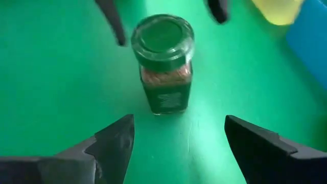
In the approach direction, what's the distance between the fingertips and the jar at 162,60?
Estimated 1.3 centimeters.

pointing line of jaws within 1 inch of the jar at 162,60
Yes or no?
no

